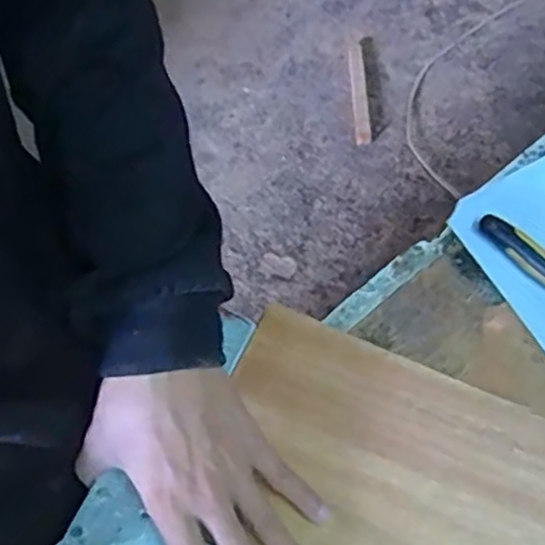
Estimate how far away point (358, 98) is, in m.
1.52
